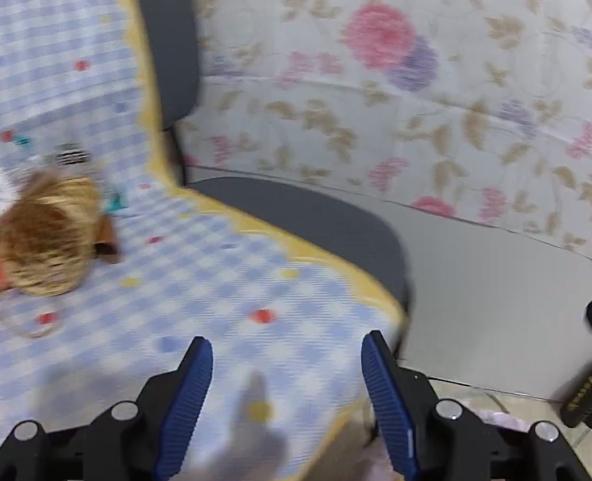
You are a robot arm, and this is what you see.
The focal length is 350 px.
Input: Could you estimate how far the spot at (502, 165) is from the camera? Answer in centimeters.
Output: approximately 48.7 centimeters
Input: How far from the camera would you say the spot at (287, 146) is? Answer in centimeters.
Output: approximately 60.4 centimeters
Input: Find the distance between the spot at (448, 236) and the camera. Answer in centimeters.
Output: approximately 57.9 centimeters
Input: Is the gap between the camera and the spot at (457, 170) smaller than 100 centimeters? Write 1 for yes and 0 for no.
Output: 1
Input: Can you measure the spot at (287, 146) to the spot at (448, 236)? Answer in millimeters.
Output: approximately 327 millimeters
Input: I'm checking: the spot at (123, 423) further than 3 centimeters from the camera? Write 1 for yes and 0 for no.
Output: 1
